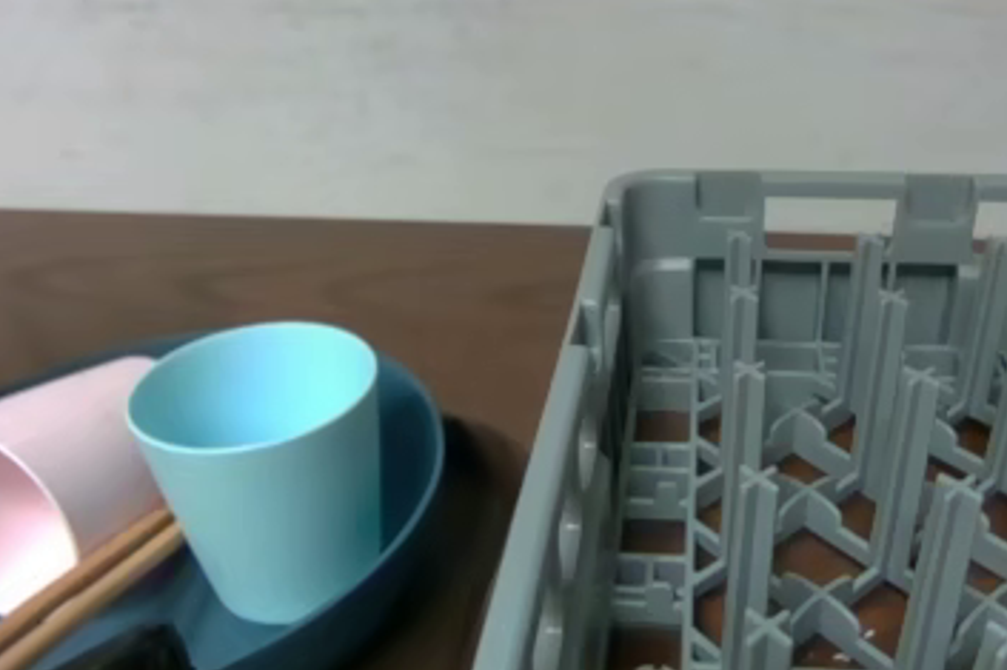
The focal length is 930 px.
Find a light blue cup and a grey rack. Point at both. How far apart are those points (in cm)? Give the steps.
Light blue cup: pixel (252, 406), depth ~ 31.6 cm
Grey rack: pixel (894, 471), depth ~ 30.1 cm
Difference in the image plane ~ 21.6 cm
Depth difference = 31.6 - 30.1 = 1.5 cm
Distance = sqrt(difference in the image plane**2 + depth difference**2) = sqrt(21.6**2 + 1.5**2) = 21.7 cm
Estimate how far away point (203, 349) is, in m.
0.308
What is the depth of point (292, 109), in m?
0.602
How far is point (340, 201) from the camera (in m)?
0.632
